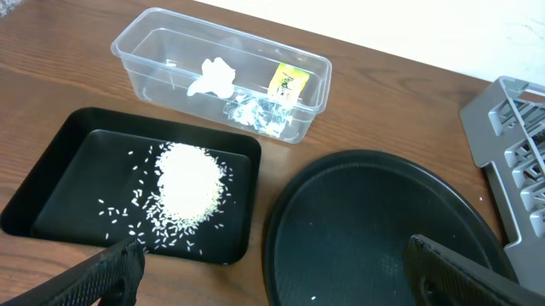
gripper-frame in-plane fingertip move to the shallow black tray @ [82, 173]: left: 10.4 in; down: 4.6 in
